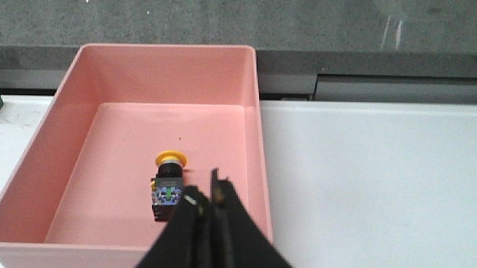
[request] How far forward of the tool tip is the pink tray at pixel (x=70, y=226), along the tool axis (cm)? No need to be exact.
[reply] 29
[request] From the wrist camera view, is the pink tray at pixel (x=70, y=226) on the gripper's left side?
[reply] yes
